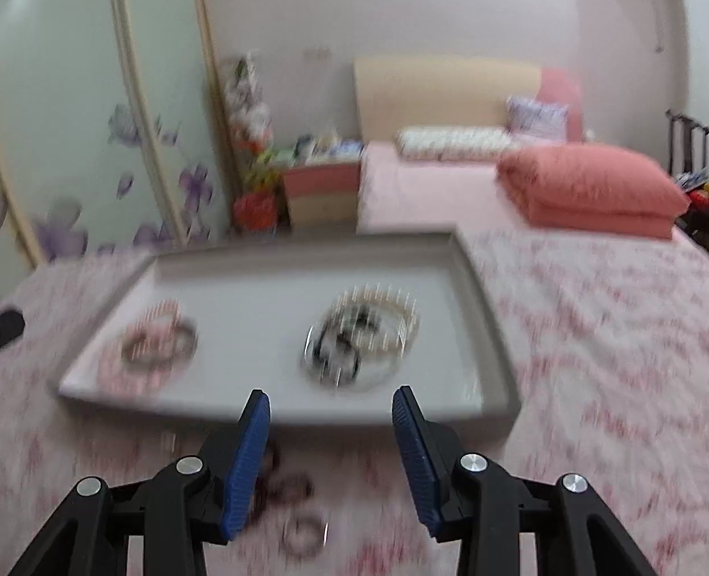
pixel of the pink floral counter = (616,451)
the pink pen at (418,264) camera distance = Not in view.
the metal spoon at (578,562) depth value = Can't see any metal spoon.
